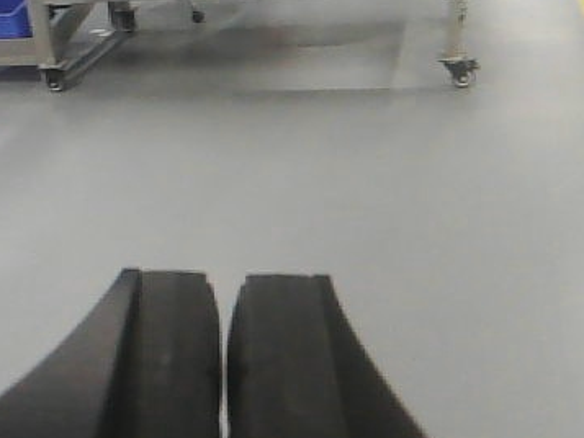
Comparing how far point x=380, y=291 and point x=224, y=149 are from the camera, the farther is point x=224, y=149.
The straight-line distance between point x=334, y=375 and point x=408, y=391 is 1.4 m.
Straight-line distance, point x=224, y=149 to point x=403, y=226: 0.6 m.
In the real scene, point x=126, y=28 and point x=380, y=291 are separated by 2.0 m, point to point.
